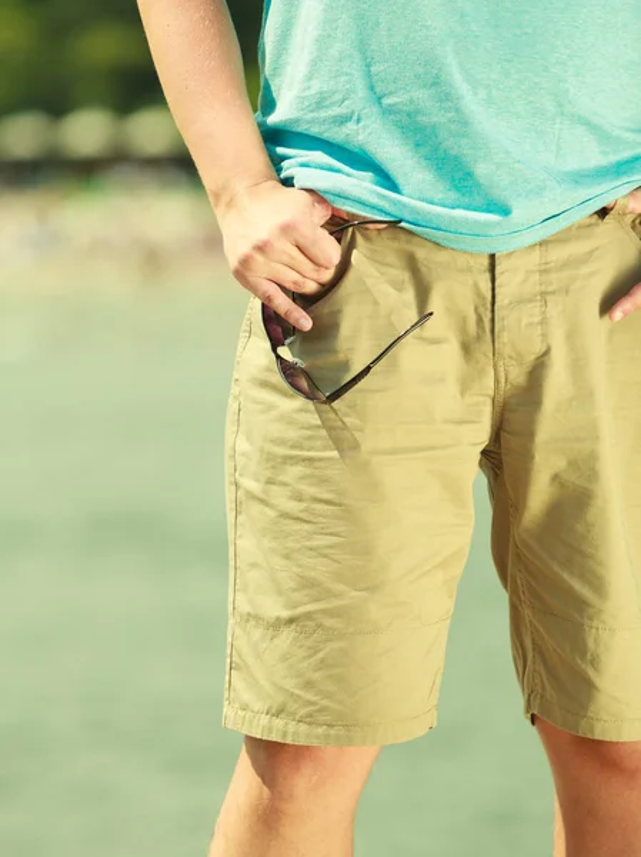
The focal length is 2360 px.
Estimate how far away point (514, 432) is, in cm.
249.8
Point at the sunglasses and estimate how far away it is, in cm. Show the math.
Location: (296, 366)
Endpoints: (290, 389), (400, 220)
Span in the image = sqrt((400 - 290)^2 + (389 - 220)^2) = 202 px
True span: about 21.0 cm
Distance = focal length * true span / span in the image = 2360 * 21.0 / 202 = 245.3 cm
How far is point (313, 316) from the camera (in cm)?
248.2
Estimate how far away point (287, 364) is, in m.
2.461
